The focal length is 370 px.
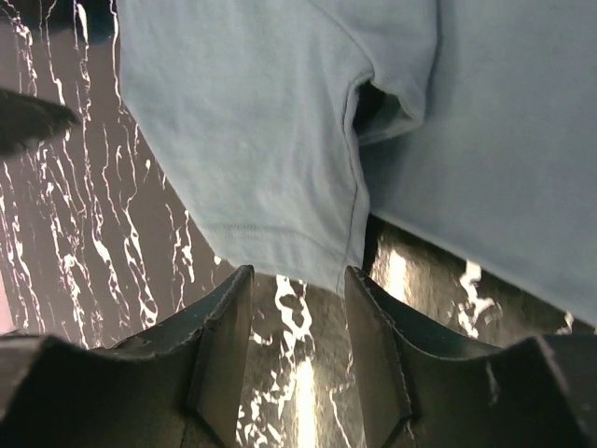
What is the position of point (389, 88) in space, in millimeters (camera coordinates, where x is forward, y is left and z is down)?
(140, -34, -54)

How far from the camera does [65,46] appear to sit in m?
0.29

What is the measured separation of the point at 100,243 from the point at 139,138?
125 mm

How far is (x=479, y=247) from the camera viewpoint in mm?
147

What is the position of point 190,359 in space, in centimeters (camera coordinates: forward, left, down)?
(6.9, 2.1, 2.5)

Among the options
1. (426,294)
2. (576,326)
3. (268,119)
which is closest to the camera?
(576,326)

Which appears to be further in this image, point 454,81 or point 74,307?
point 74,307

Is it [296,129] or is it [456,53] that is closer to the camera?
[456,53]

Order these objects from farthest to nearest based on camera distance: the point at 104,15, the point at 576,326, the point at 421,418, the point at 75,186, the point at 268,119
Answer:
the point at 75,186, the point at 104,15, the point at 268,119, the point at 576,326, the point at 421,418

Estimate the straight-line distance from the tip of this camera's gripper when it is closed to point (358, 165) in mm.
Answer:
53

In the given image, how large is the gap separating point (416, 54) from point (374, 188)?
5.7 cm

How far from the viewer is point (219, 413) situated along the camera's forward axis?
0.297 ft

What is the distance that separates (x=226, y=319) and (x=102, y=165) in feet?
0.86

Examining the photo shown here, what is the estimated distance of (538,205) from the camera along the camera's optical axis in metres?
0.13

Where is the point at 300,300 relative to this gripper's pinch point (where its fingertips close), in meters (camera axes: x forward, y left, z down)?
(0.059, -0.001, 0.022)

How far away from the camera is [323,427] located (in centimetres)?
22.1

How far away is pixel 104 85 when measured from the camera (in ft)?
0.90

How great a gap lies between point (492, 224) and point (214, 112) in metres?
0.16

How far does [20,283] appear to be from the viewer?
494mm

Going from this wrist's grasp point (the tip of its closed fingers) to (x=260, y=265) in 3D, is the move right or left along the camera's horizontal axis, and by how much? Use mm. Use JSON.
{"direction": "left", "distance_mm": 23}

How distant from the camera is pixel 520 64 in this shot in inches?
4.96

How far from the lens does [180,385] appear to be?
63 millimetres

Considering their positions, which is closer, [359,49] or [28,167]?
[359,49]

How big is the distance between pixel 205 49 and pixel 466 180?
6.28 inches

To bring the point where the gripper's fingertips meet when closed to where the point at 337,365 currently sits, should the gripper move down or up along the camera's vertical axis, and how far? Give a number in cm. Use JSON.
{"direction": "down", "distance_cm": 5.7}

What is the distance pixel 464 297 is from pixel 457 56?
9.7cm

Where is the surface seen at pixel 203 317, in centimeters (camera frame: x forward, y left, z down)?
(9.2, 2.5, 2.3)
